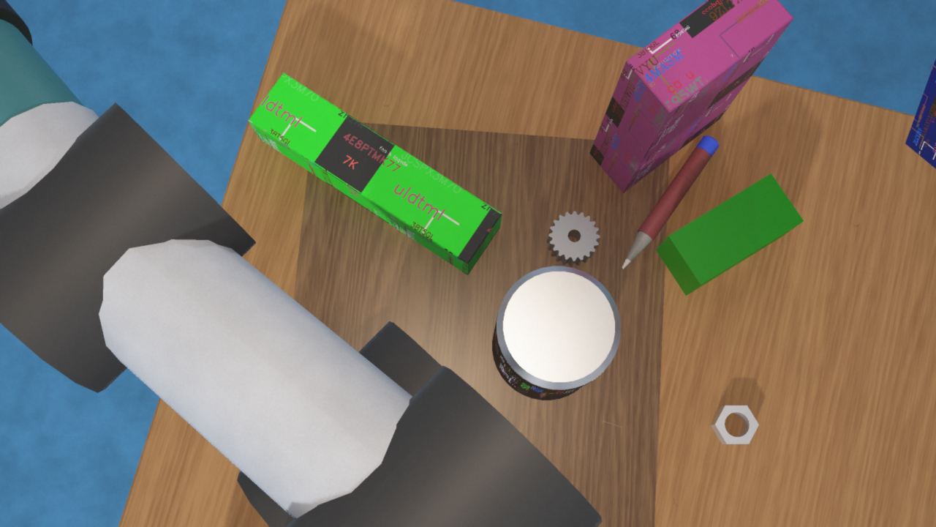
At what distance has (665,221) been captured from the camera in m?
0.728

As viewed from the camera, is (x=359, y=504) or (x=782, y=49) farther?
(x=782, y=49)

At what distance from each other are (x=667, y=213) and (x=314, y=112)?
0.833 feet

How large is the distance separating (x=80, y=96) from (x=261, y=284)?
1.202 metres

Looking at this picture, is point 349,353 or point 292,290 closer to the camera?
point 349,353

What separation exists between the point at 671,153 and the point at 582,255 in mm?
99

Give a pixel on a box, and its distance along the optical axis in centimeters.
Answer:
(684,84), 57.4 centimeters

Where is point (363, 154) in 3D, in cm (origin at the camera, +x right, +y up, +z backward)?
(-7.1, 7.4, -70.4)

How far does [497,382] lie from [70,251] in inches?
12.65

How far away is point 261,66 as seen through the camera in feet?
5.175

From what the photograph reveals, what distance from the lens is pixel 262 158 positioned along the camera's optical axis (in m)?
0.748

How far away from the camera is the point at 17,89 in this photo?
533 mm

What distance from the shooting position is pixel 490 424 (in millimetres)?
433

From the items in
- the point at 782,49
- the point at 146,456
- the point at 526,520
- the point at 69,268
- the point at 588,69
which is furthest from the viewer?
the point at 782,49

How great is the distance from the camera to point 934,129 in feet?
1.959

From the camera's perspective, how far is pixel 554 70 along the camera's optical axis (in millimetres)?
761

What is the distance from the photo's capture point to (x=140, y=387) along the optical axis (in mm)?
1485

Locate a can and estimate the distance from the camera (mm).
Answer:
(555,332), 613 mm

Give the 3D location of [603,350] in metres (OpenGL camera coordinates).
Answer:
(0.080, -0.051, -0.611)
